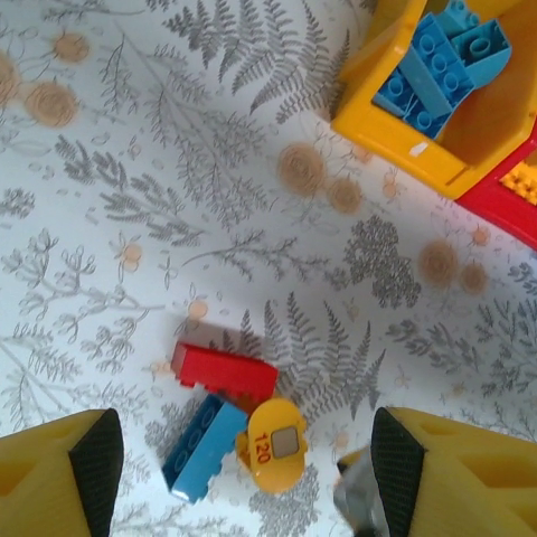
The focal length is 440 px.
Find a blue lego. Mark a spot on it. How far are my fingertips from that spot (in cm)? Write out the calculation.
Where the fingertips would meet: pixel (247, 428), depth ≈ 9.4 cm
Blue lego: pixel (206, 441), depth ≈ 27.1 cm
Ahead = object depth − fingertip depth = 27.1 − 9.4 = 17.7 cm
Right of the fingertips ≈ -2.2 cm
Down from the fingertips ≈ 7.3 cm
Total distance = √(ahead² + right² + down²) = √(17.7² + (-2.2)² + 7.3²) = 19.3 cm
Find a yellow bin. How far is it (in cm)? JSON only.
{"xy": [495, 120], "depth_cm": 32.0}
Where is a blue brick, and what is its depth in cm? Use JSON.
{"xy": [457, 19], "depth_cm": 32.3}
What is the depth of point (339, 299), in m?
0.338
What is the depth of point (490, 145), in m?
0.314
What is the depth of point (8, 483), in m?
0.072
